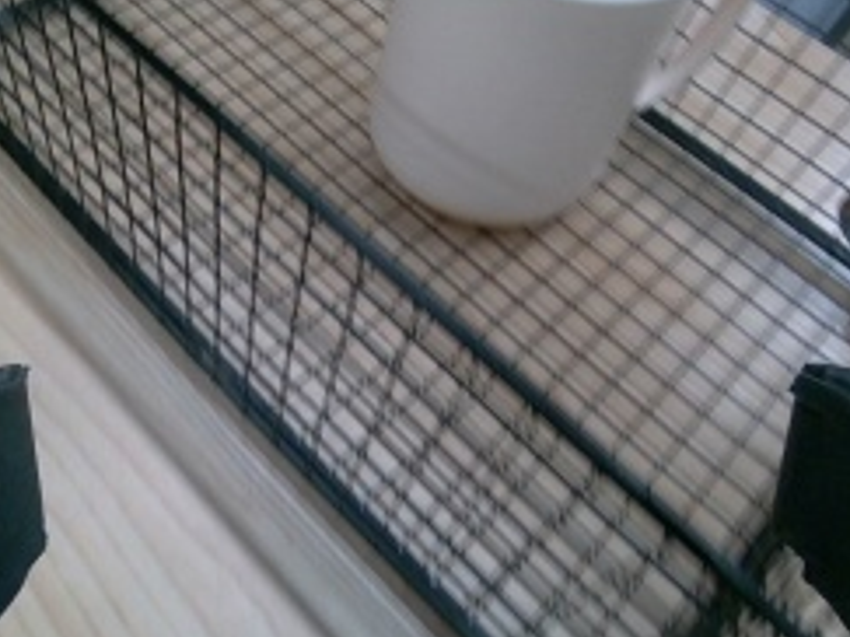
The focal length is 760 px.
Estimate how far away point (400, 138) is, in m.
0.249
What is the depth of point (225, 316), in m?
0.237
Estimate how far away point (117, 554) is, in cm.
20.0
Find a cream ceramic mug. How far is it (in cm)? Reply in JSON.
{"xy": [536, 8], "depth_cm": 19.4}
